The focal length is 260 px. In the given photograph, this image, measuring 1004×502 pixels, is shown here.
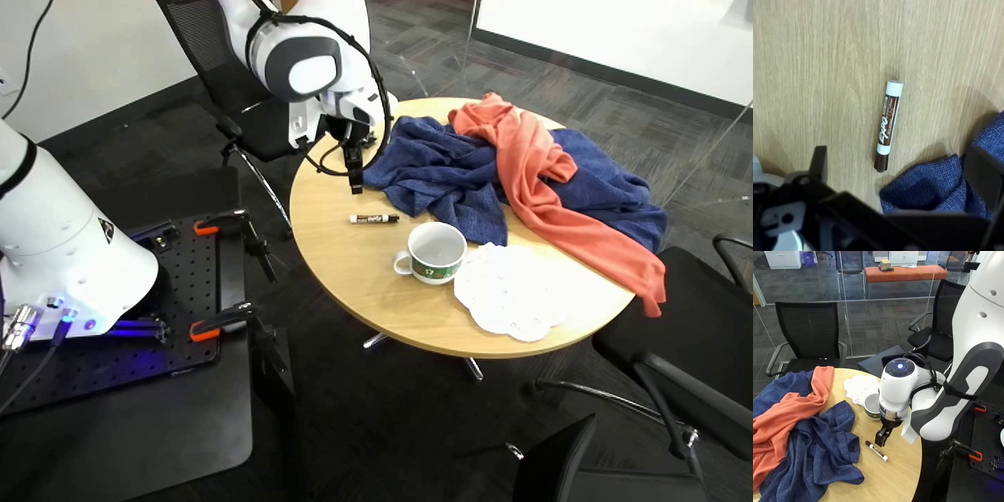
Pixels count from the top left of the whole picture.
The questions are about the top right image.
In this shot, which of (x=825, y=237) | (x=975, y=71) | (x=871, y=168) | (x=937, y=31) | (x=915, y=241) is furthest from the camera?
(x=871, y=168)

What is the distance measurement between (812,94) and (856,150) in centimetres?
9.4

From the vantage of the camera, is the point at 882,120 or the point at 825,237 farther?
the point at 882,120

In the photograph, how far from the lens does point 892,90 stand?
0.293m

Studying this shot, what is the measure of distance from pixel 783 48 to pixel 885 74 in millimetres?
119

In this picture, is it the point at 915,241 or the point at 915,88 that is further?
the point at 915,88

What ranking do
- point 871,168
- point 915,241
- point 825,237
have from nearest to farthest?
point 915,241
point 825,237
point 871,168

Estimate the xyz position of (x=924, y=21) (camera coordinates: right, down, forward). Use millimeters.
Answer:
(49, -113, 286)

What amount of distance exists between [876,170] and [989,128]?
147 millimetres

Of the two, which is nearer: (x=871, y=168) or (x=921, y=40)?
(x=921, y=40)

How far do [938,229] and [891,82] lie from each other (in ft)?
0.721

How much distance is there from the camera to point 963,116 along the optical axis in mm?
337

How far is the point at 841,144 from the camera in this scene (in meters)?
0.326

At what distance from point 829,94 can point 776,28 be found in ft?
0.301

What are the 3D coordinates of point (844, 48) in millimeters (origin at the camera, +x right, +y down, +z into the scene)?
(-38, -86, 283)

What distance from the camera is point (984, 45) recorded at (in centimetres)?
30.7

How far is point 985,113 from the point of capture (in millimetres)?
340

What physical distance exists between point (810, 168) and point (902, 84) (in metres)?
0.193

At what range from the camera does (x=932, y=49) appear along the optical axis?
29.9cm

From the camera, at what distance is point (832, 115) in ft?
1.016

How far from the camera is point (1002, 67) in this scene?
1.052 feet

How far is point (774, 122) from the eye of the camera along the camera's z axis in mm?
303

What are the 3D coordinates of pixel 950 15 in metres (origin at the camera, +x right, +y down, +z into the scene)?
(0.076, -0.119, 0.288)
